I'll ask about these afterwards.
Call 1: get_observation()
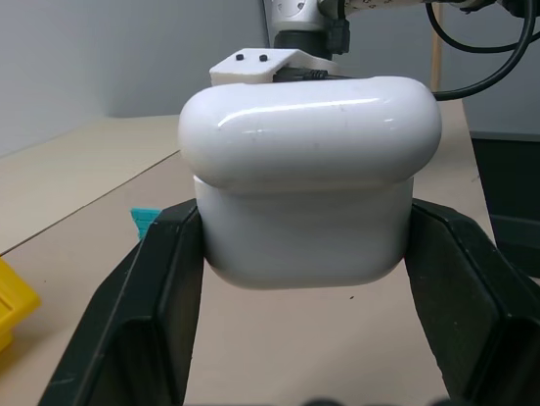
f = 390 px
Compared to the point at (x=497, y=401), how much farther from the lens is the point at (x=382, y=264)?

~2.2 cm

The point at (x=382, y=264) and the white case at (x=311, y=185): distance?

~2.8 cm

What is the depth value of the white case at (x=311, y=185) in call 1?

~7.5 cm

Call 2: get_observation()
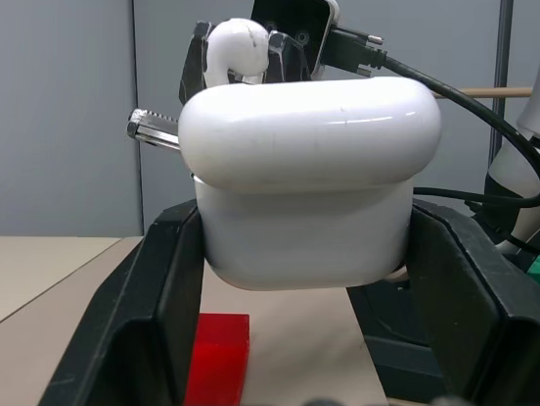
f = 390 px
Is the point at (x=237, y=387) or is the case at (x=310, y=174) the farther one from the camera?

the point at (x=237, y=387)

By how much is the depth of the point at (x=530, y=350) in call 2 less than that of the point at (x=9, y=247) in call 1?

28.8 cm

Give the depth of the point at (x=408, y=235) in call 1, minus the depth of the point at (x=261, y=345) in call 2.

-26.8 cm

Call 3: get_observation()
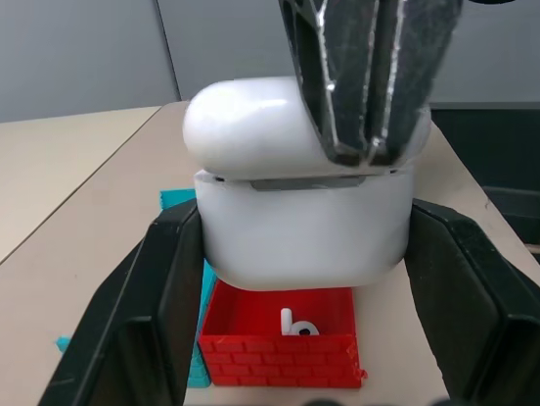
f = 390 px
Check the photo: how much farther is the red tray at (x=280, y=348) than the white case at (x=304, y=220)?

~8.4 cm

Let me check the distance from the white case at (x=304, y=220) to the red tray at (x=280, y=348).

~10.3 cm

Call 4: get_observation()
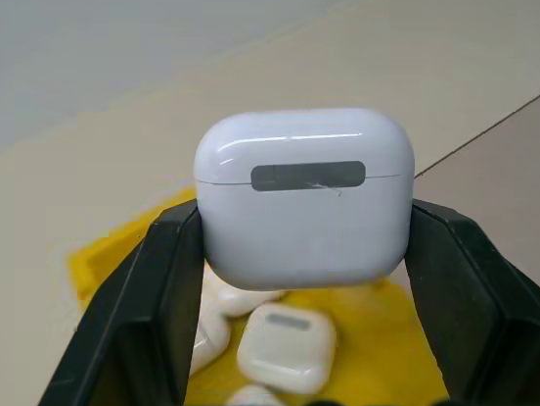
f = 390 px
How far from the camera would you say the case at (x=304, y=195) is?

~8.4 cm

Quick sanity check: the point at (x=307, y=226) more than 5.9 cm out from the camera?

yes

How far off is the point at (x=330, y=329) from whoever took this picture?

~20.2 cm

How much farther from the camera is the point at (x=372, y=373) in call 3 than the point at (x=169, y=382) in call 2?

11.0 cm

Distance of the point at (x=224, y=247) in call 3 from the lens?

~8.6 cm

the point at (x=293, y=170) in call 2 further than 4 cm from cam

yes

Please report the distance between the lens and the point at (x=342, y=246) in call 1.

~8.7 cm

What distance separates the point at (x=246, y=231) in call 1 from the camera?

~8.5 cm

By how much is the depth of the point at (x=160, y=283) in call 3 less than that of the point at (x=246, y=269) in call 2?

2.6 cm

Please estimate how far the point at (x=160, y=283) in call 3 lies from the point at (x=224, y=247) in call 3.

~2.4 cm

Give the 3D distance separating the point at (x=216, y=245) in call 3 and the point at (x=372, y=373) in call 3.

~12.8 cm

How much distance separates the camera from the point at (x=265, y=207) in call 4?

~8.5 cm

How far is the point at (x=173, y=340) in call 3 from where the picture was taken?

~6.6 cm

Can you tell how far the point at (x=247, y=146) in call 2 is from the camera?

~7.1 cm

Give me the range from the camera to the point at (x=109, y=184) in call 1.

~47.9 cm

